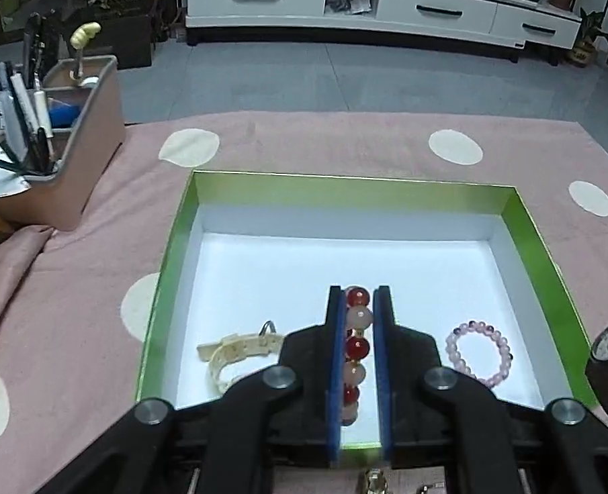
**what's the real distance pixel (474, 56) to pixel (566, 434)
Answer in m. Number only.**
2.198

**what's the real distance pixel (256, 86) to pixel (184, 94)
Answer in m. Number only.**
0.270

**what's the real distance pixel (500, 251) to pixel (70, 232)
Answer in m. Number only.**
0.409

